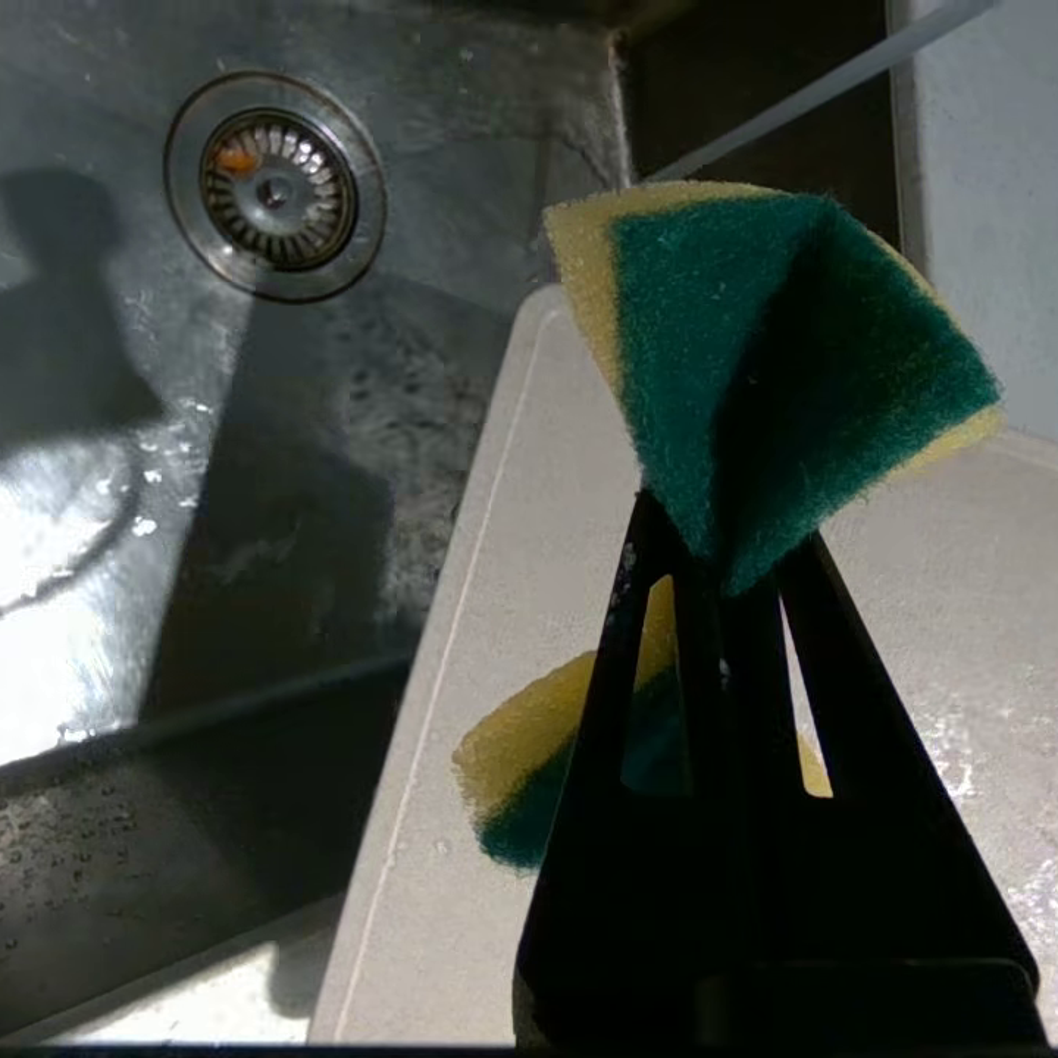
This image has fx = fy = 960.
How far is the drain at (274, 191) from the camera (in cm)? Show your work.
True size: about 11.9 cm
Edge pixels: (274, 75), (274, 299)
Size in the image = 299 - 75 = 224 px
Depth = focal length * true size / size in the image = 960 * 11.9 / 224 = 51.0 cm
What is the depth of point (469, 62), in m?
0.58
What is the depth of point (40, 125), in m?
0.45
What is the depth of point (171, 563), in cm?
49.6
